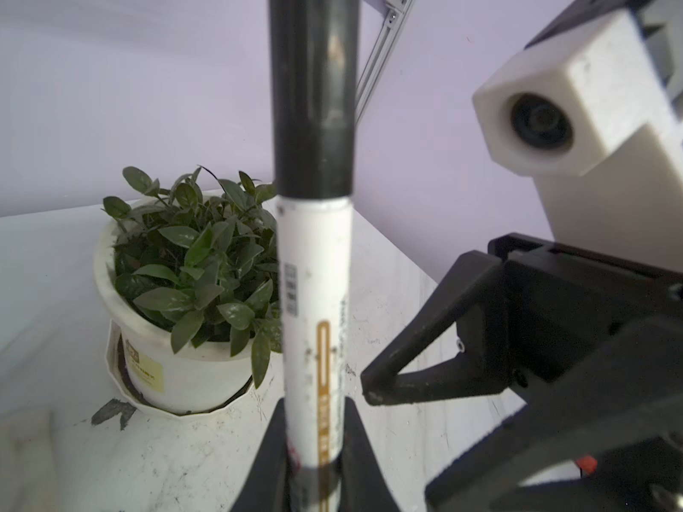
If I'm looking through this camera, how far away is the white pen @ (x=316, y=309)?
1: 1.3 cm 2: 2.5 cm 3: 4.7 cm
3
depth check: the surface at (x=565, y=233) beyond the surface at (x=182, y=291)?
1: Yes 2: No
2
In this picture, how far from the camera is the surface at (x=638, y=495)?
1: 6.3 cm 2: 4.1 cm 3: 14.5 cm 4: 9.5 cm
4
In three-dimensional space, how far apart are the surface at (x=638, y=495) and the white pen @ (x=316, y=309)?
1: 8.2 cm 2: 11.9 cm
2
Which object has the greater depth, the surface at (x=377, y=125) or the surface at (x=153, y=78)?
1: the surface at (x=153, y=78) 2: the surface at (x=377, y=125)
2
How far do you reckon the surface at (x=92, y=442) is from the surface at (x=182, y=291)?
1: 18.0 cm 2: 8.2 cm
1
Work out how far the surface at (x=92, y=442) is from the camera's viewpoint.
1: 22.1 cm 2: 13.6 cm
1
